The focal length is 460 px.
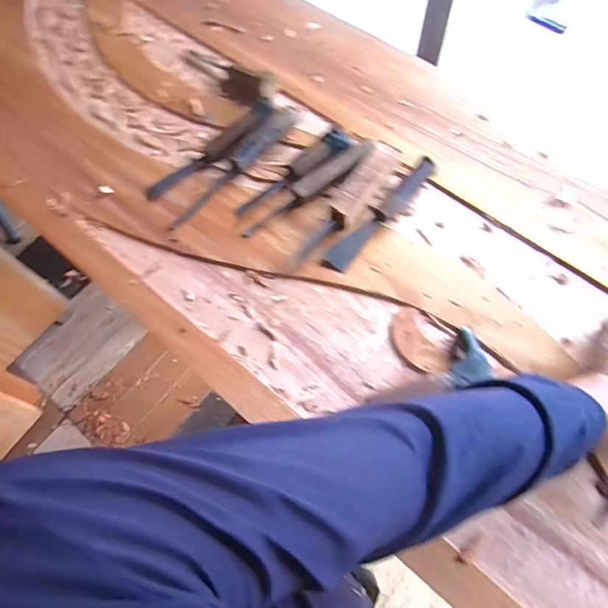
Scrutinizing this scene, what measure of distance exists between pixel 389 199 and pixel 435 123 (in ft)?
0.489

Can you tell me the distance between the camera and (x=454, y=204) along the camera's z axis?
2.051 feet

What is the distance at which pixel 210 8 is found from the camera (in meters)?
0.796

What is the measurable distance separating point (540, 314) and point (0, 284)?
4.767 feet

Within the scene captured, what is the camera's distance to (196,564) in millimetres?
160

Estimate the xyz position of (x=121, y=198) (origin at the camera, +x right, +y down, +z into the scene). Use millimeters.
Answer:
(-257, -149, 648)

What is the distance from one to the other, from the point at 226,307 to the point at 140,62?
46.4 cm

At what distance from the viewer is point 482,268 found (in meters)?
0.589

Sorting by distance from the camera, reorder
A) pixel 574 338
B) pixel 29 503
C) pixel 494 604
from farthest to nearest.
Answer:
pixel 574 338 → pixel 494 604 → pixel 29 503

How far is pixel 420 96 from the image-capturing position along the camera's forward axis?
0.688 m

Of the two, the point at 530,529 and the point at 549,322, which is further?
the point at 549,322

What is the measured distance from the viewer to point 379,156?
0.625 metres

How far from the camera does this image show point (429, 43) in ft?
5.311

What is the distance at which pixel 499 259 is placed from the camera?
59.2 cm

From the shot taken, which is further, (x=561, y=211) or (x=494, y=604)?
(x=561, y=211)

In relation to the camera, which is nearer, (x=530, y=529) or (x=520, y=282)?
(x=530, y=529)

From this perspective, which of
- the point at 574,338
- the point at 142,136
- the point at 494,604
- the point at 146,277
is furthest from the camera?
the point at 142,136

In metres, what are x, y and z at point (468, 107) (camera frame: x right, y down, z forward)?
(0.241, -0.288, 0.675)

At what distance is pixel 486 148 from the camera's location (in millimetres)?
653

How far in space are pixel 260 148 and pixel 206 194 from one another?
0.339 ft

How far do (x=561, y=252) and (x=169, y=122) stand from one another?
1.940 feet

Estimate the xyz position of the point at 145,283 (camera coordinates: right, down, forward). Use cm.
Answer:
(-20.7, -2.7, 60.3)

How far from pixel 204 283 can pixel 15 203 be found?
31.4 centimetres
